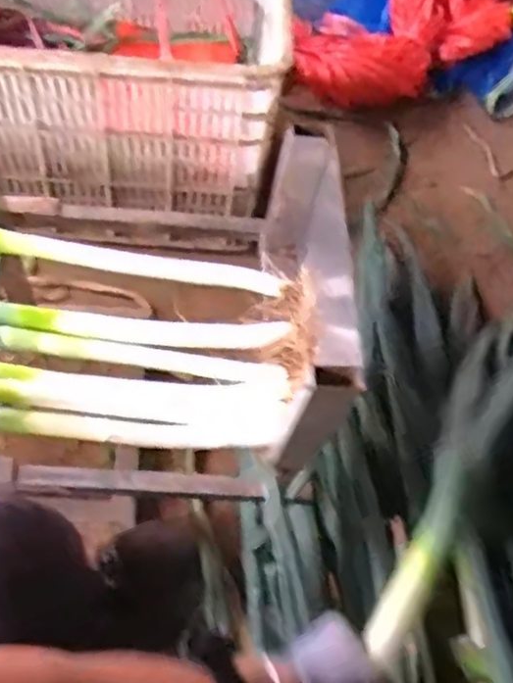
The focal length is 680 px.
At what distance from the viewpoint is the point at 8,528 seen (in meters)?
0.341

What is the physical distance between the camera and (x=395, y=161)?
3.733ft

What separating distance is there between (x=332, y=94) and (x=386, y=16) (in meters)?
0.226

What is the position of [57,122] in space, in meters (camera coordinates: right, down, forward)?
(-0.245, -0.266, 0.833)

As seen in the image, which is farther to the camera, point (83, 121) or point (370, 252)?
point (370, 252)

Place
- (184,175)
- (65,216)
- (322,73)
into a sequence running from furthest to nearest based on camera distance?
(322,73), (184,175), (65,216)

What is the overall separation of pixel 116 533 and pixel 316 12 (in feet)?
3.647

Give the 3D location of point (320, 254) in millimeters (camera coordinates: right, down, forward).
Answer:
(65, -90, 731)

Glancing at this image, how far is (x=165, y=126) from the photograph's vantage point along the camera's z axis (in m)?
0.841

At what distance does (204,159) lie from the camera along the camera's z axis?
0.883 meters

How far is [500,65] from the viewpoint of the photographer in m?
1.225

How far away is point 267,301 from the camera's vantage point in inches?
29.61

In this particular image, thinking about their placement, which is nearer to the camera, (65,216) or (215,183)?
(65,216)

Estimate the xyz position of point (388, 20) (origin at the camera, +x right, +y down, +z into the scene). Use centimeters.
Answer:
(22.9, -56.4, 126.7)

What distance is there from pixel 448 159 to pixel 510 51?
24.2 centimetres

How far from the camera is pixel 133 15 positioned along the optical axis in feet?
3.306

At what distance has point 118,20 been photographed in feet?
3.302

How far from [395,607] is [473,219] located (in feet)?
2.419

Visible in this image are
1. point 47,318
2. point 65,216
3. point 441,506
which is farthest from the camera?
point 65,216

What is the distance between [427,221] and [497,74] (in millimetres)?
326

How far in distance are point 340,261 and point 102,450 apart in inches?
13.85

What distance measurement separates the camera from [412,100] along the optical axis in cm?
117.2
